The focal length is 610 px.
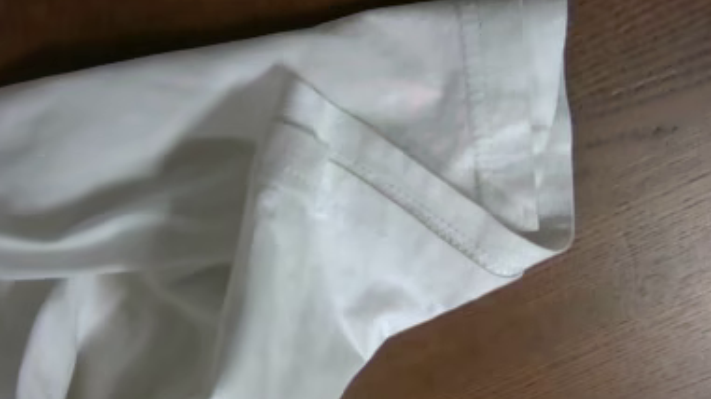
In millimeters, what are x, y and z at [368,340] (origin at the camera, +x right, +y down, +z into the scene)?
(6, 57, 241)

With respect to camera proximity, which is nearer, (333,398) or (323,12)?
(323,12)

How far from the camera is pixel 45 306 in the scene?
25.1 cm

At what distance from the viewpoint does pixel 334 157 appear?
0.225m

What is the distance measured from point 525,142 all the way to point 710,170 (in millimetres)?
72

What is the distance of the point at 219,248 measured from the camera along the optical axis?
0.785ft

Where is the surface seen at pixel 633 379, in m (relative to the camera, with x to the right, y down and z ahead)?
(0.121, 0.078, 0.249)

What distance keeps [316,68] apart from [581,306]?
140 mm

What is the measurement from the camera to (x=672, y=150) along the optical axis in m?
0.217

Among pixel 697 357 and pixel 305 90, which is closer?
pixel 305 90

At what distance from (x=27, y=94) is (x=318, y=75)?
0.342 feet

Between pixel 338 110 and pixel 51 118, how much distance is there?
0.340ft

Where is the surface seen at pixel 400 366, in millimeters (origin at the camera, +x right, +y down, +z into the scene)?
(19, 71, 253)

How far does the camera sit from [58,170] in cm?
23.4

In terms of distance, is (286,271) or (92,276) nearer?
(286,271)

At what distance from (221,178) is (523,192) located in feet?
0.370

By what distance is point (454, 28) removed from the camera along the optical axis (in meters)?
0.206

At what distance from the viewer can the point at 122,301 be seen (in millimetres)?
250

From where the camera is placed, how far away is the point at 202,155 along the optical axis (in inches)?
9.00

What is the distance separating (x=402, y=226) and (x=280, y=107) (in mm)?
63

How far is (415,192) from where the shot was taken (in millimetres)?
227
